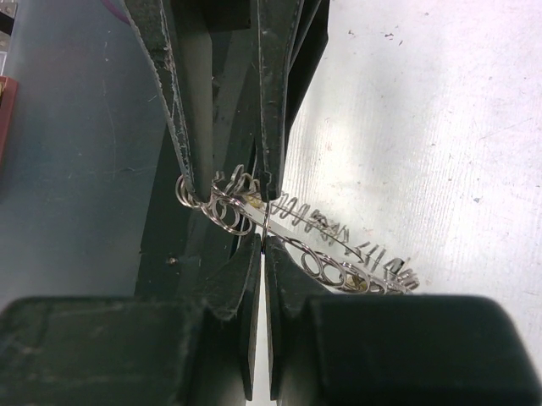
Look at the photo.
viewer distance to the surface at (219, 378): 56 millimetres
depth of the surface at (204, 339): 44 millimetres
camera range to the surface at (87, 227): 484 millimetres
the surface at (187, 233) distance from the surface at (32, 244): 286 millimetres
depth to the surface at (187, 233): 426 millimetres
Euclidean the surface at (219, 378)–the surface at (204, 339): 17 millimetres
